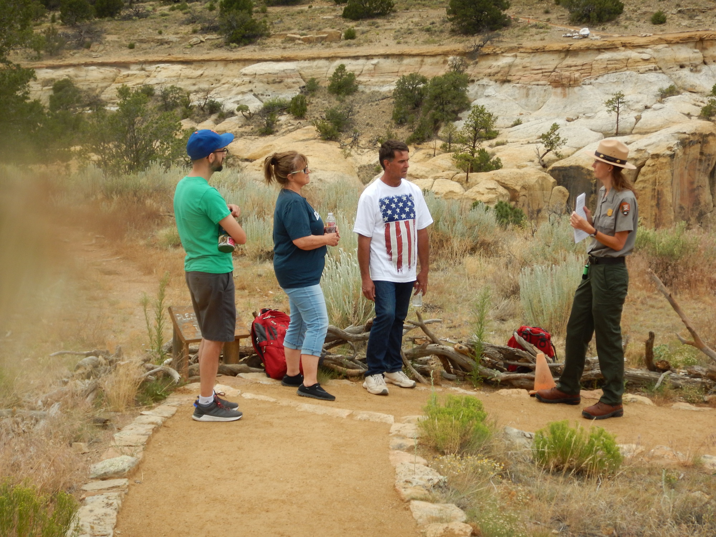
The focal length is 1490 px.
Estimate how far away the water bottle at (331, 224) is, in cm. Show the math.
Edges: (330, 212), (330, 233)
Actual size across the view ≈ 14.6 cm
Size in the image = 233 − 212 = 21 px
Distance = focal length × actual size / size in the image = 1490 × 14.6 / 21 = 1035.9 cm
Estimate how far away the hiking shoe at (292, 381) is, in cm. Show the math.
Edges: (282, 379), (303, 380)
Actual size across the view ≈ 15.5 cm
Size in the image = √((303 − 282)² + (380 − 379)²) = 21 px
Distance = focal length × actual size / size in the image = 1490 × 15.5 / 21 = 1099.8 cm
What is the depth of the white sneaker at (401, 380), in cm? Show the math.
Edges: (383, 373), (415, 383)
Actual size across the view ≈ 24.5 cm
Size in the image = √((415 − 383)² + (383 − 373)²) = 34 px
Distance = focal length × actual size / size in the image = 1490 × 24.5 / 34 = 1073.7 cm
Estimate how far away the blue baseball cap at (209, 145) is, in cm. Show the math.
Edges: (188, 155), (230, 133)
Actual size across the view ≈ 30.2 cm
Size in the image = √((230 − 188)² + (155 − 133)²) = 47 px
Distance = focal length × actual size / size in the image = 1490 × 30.2 / 47 = 957.4 cm
